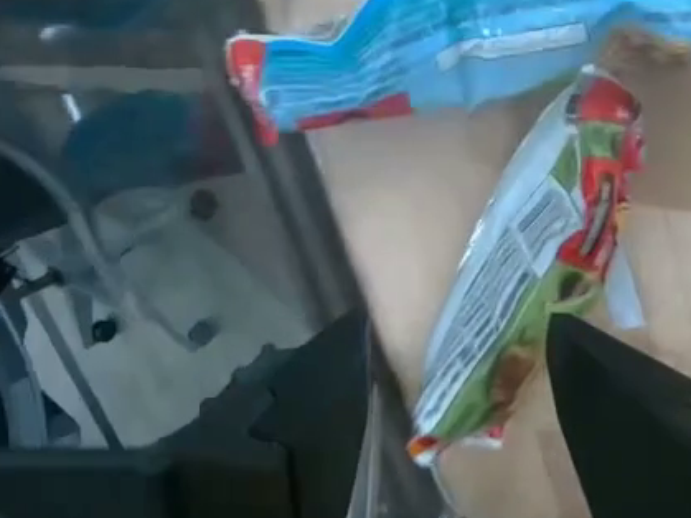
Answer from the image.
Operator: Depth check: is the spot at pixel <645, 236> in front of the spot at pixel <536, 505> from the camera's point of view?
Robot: yep
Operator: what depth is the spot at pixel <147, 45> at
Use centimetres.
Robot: around 20 centimeters
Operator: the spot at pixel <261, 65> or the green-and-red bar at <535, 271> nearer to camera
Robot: the green-and-red bar at <535, 271>
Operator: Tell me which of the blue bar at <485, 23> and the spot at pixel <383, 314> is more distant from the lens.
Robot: the spot at pixel <383, 314>
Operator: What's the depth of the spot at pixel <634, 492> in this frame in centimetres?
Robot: around 7 centimeters
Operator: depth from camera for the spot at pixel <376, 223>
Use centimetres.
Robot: around 18 centimeters
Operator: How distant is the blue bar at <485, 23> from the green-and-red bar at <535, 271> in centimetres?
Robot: around 6 centimeters
